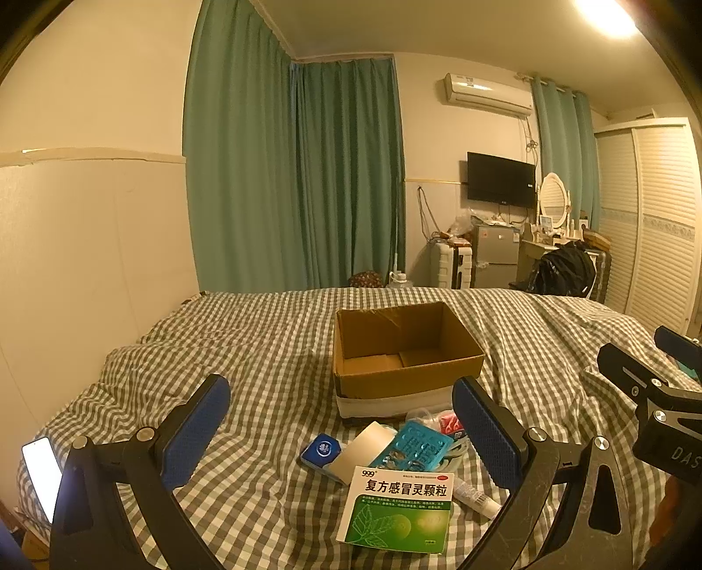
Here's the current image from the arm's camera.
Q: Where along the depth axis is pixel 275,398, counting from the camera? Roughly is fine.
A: 43 cm
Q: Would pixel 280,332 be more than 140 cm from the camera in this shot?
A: nope
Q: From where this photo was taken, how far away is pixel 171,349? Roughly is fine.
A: 47 cm
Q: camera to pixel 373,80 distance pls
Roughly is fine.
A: 188 cm
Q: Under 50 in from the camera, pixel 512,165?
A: nope
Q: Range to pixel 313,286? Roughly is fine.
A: 255 cm
